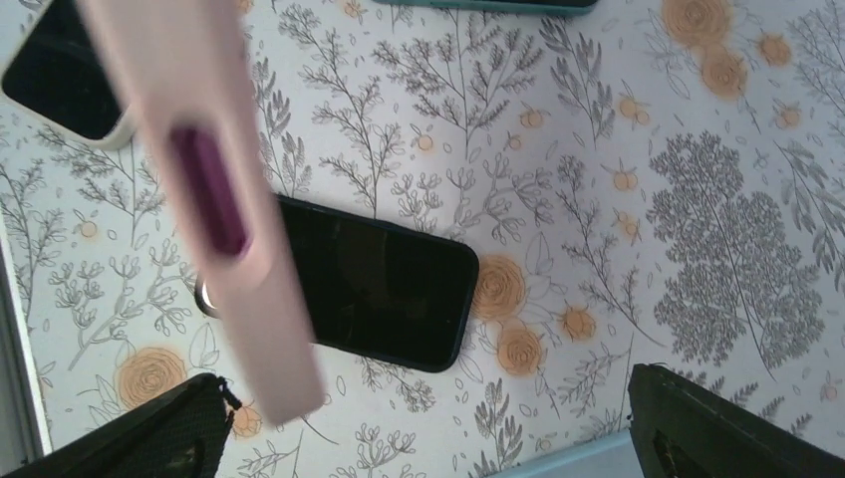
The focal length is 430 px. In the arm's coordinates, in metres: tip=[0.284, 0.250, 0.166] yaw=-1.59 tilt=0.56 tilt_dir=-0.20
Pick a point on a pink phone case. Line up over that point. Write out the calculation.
Pink phone case: pixel (168, 42)
Going straight down, the gripper lands at: (408, 331)
Error right in the image ~ -0.031 m
Error up in the image ~ 0.048 m
Image right, in the arm's axes = (cos(yaw), sin(yaw)) = (cos(-1.59), sin(-1.59)) = (-0.019, -1.000)
Image up, in the arm's axes = (-sin(yaw), cos(yaw)) = (1.000, -0.019)
Move = error right * image right + error up * image up = -0.031 * (-0.019, -1.000) + 0.048 * (1.000, -0.019) = (0.049, 0.030) m
Goal = tip + move = (0.284, 0.250) + (0.049, 0.030) = (0.333, 0.280) m
Length of the move = sqrt(0.049**2 + 0.030**2) = 0.057 m
Already lined up (within 0.02 m)? 0.057 >= 0.02, so no
